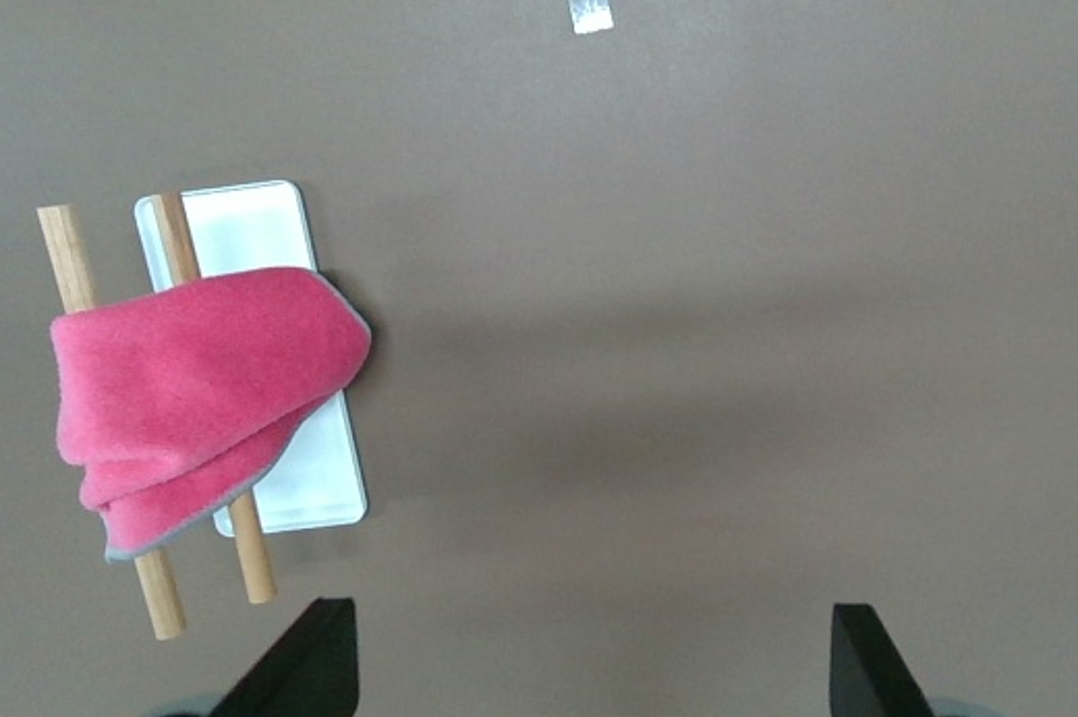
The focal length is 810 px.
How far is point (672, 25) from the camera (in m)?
0.503
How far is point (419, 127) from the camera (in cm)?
51.4
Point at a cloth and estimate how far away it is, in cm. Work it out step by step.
Pixel: (189, 382)
Endpoints: (167, 290), (254, 478)
Span in pixels = sqrt((254 - 167)**2 + (478 - 290)**2) = 207 px
Actual span ~ 11.5 cm
Distance = focal length * actual span / span in pixels = 810 * 11.5 / 207 = 45.0 cm
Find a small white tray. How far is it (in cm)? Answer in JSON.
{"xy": [249, 226], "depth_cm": 52.3}
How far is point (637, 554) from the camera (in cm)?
57.7
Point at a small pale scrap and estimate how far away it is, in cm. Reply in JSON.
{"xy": [589, 5], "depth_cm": 49.9}
